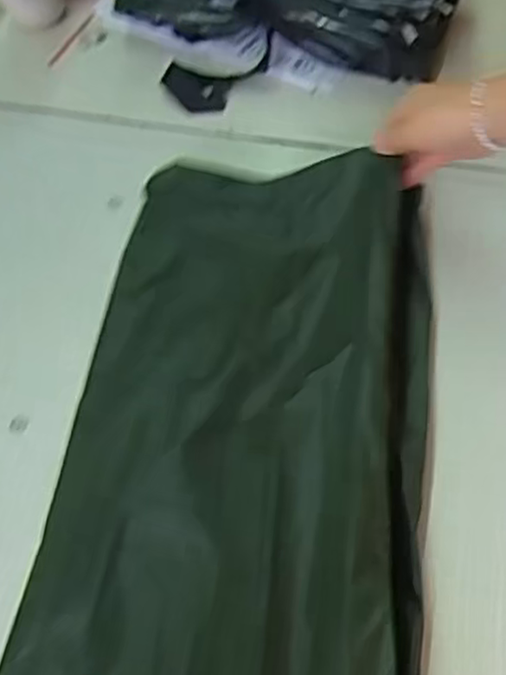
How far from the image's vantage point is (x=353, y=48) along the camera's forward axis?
27.17 inches

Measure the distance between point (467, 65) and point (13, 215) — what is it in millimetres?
564

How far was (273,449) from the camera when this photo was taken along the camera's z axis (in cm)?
43.8

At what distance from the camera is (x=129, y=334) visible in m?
0.551

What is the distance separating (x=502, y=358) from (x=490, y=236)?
0.134m

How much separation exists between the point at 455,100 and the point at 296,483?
0.308m

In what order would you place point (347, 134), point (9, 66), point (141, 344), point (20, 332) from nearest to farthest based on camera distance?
point (141, 344) → point (20, 332) → point (347, 134) → point (9, 66)

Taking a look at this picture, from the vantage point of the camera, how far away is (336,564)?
0.373 meters

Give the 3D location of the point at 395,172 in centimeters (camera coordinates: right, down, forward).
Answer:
(12.6, -13.9, 56.7)

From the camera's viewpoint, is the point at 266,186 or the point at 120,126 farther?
the point at 120,126

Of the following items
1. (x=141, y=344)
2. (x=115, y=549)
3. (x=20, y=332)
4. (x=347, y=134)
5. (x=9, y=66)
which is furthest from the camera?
(x=9, y=66)

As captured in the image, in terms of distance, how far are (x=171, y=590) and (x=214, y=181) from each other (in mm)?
379

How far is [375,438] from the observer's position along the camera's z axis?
414 millimetres

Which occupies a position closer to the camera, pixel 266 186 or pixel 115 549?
pixel 115 549

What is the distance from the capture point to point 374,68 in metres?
0.698

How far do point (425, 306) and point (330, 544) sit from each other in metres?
0.239

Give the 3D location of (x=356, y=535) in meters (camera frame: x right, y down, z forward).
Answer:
(0.065, 0.124, 0.378)

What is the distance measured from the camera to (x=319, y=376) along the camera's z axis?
459 millimetres

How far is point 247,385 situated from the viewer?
18.99 inches

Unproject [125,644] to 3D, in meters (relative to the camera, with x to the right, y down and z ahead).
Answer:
(-0.079, 0.192, 0.383)

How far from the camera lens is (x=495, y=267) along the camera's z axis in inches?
22.69

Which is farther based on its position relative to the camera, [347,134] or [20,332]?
[347,134]

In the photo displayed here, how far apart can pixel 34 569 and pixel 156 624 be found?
0.099 metres
